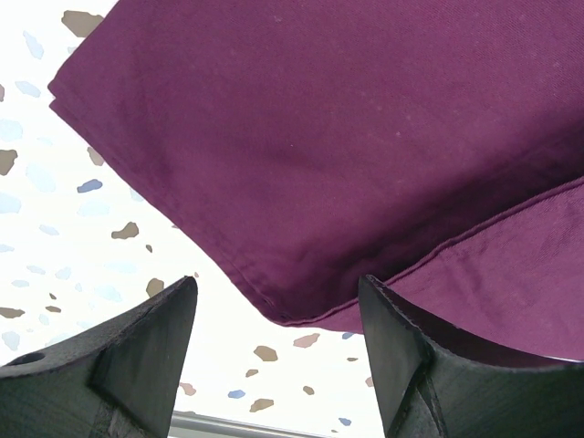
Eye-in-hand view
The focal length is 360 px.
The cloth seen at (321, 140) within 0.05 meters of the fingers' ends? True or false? False.
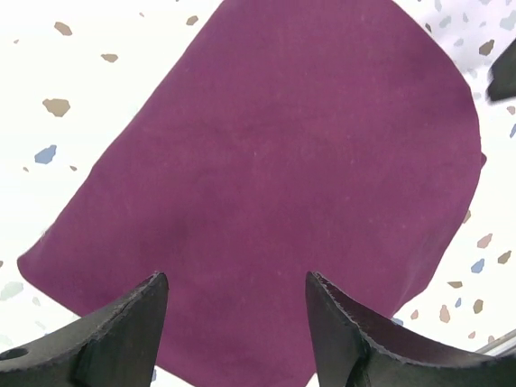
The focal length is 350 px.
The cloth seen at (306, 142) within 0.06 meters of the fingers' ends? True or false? False.
